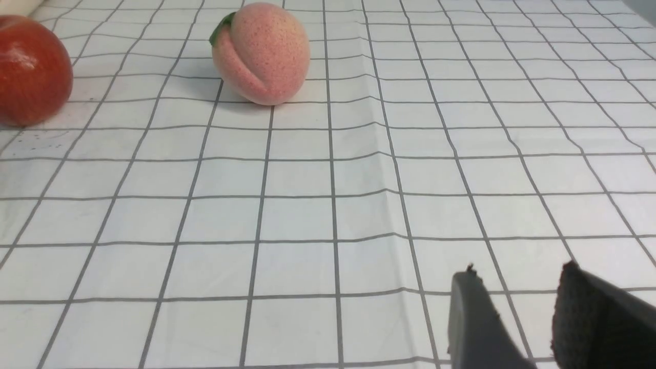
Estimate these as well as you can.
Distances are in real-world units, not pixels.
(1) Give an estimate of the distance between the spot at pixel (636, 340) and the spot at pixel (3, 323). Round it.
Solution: 12 in
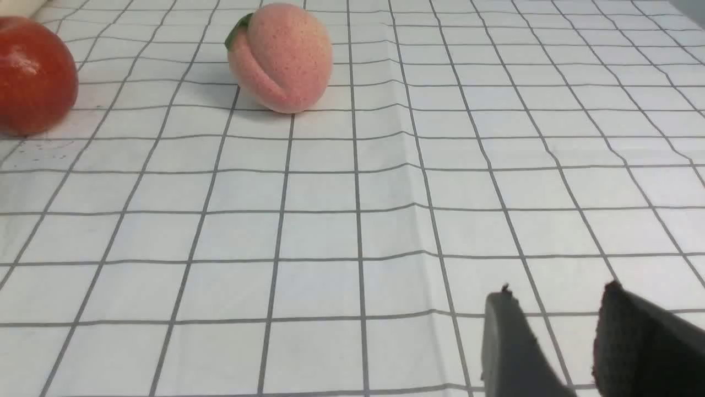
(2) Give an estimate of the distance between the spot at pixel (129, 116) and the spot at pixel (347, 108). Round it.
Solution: 7 in
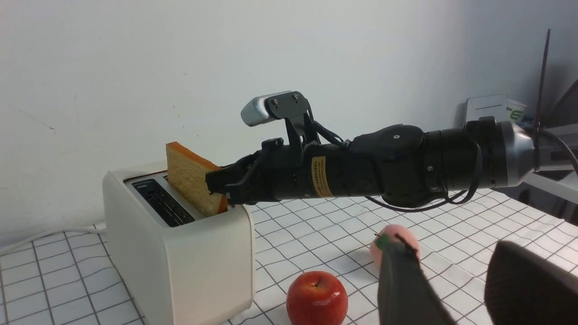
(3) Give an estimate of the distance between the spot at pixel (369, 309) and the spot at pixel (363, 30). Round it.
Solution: 25 in
